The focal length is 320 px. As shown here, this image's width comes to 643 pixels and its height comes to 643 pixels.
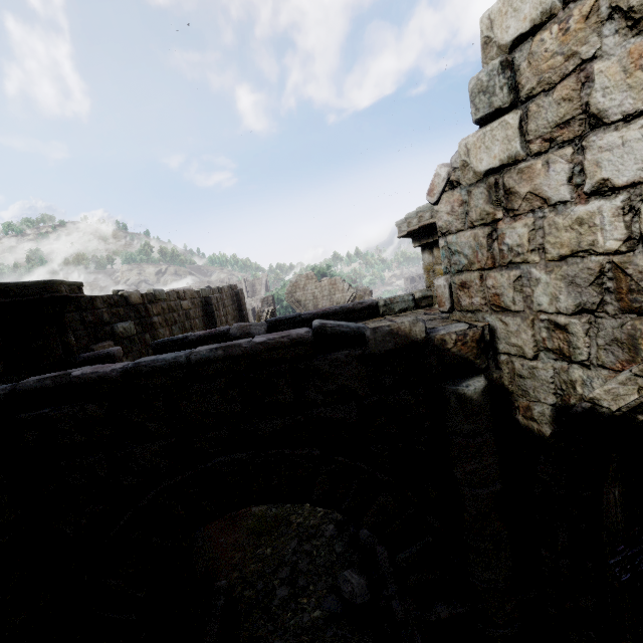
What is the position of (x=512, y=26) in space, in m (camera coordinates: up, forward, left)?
(2.19, 2.38, -1.42)

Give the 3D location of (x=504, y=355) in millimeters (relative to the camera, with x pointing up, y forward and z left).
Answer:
(-327, 3119, -1779)

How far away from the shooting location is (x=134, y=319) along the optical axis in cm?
905

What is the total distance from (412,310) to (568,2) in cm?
333

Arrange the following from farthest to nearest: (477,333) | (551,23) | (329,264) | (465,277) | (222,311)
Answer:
(329,264), (222,311), (465,277), (477,333), (551,23)

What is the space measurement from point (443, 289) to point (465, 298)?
0.26 metres

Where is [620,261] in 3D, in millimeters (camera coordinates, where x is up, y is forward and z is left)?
(402, 2162, -2010)

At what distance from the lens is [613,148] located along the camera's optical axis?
2068mm

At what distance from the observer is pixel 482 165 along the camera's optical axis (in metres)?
2.83

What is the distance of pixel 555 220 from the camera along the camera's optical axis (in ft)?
8.09

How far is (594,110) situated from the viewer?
83.2 inches

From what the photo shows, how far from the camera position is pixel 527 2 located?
2270mm

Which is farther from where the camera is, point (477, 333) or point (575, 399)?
point (477, 333)

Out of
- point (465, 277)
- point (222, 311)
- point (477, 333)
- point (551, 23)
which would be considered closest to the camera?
point (551, 23)

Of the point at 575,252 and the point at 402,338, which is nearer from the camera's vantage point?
the point at 575,252

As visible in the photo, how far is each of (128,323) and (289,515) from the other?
6555 millimetres

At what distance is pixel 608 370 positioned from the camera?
236 centimetres

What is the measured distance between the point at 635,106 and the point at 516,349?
1.87 meters

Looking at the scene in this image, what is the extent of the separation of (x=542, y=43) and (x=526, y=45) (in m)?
0.12

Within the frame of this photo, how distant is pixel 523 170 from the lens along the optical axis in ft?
8.50

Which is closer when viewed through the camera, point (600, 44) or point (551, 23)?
point (600, 44)

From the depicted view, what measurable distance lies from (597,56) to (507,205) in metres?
1.01

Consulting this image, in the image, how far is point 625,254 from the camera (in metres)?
2.13
